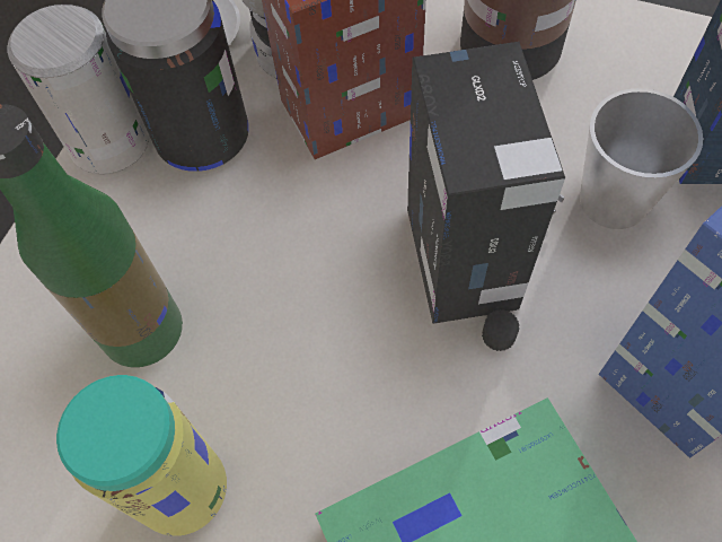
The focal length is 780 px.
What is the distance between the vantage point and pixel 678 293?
1.313 feet

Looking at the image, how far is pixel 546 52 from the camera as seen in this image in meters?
0.627

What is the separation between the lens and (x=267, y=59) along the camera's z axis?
641mm

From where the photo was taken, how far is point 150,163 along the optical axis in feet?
2.059

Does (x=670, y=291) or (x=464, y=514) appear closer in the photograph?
(x=670, y=291)

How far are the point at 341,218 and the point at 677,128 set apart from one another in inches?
9.82

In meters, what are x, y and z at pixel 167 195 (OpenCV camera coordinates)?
(-0.153, -0.059, 0.612)

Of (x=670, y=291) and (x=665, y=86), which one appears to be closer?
(x=670, y=291)

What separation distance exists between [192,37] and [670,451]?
1.352 feet

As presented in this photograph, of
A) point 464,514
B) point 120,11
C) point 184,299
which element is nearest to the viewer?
point 464,514

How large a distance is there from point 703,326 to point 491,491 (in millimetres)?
158

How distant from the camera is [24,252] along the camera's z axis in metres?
0.421

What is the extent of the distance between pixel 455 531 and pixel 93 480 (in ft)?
0.693

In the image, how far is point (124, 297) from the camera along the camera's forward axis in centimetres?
46.4

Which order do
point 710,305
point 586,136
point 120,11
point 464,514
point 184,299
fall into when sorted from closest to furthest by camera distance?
point 710,305
point 464,514
point 120,11
point 184,299
point 586,136

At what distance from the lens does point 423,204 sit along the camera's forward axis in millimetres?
501

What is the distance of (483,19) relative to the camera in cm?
60.7

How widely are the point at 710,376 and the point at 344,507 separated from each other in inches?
8.75

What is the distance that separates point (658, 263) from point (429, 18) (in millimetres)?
295

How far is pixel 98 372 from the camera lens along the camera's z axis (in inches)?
21.51

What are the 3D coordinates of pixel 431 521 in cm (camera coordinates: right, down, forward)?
(4.2, 14.9, 46.1)

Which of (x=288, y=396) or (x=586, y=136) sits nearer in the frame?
(x=288, y=396)

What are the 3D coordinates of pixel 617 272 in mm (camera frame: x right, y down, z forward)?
(188, 1, 567)
